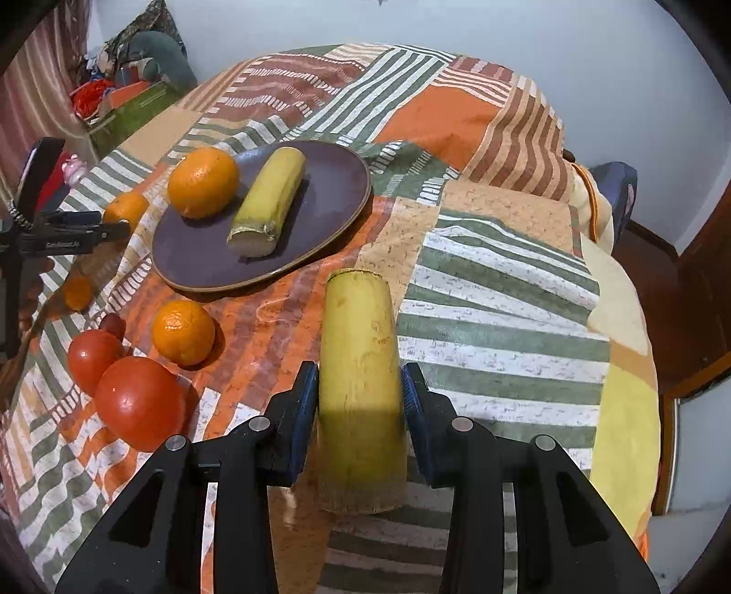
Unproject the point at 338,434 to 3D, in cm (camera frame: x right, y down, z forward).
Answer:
(-0.6, 4.4, 8.8)

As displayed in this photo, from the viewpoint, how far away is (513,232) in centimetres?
18.2

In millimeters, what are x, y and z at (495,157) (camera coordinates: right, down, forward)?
(150, -156, 249)

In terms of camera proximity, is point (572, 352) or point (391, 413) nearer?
point (391, 413)

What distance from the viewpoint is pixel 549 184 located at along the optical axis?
250mm

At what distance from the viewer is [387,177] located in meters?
0.23

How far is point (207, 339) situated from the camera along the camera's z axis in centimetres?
13.6

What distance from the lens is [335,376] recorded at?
0.10 meters

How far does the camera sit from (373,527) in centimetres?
8.9

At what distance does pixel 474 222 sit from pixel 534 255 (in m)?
0.05

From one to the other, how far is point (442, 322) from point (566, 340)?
7.7 centimetres

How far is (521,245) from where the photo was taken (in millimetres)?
173

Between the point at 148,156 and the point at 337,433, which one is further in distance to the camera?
the point at 148,156

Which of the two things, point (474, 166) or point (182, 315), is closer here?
point (182, 315)

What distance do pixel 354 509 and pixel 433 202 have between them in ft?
0.66

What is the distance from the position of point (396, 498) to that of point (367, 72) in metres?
0.50

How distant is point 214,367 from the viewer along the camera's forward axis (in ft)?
0.45
